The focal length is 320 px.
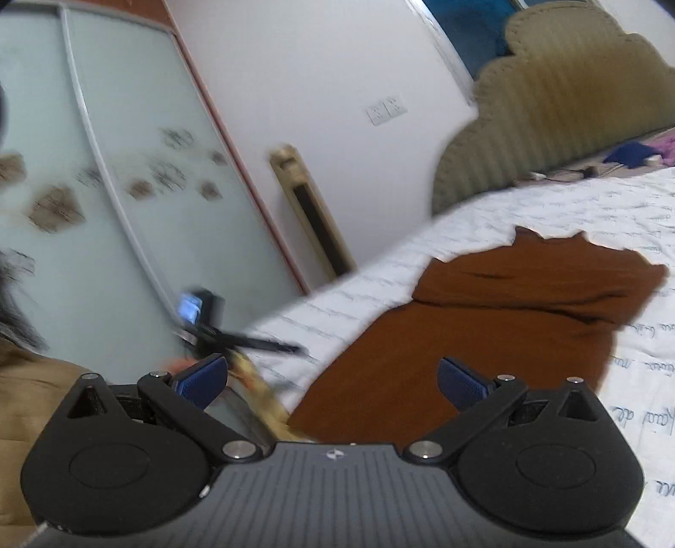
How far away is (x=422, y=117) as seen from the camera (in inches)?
49.88

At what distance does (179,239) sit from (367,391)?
90.5cm

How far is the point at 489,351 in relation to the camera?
0.356 meters

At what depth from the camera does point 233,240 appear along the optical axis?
1311mm

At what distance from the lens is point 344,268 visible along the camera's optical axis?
135.5 centimetres

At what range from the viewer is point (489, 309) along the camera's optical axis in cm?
44.1

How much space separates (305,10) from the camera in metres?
1.173

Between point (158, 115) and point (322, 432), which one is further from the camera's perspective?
point (158, 115)

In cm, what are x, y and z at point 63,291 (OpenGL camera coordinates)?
(-71.8, -4.1, -60.4)

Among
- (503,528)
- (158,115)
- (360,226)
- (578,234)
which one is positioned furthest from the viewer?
(360,226)

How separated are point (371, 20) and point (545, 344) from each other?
5.025 feet

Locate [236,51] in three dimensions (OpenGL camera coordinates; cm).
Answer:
(-52.7, 117.8, -131.7)

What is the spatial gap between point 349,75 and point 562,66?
103.2 cm

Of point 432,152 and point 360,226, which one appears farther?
point 360,226

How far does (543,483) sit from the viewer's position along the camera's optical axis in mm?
39

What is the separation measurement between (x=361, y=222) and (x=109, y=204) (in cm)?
107.9

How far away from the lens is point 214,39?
1.311 m

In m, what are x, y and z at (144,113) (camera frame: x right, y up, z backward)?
(-0.778, 0.656, -0.992)

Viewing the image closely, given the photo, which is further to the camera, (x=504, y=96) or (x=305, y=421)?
(x=504, y=96)

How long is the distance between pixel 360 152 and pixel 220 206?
67.2 cm

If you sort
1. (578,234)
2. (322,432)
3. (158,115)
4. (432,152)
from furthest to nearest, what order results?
(432,152)
(158,115)
(578,234)
(322,432)

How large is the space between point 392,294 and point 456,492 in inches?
24.89

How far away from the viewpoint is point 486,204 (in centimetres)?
88.5
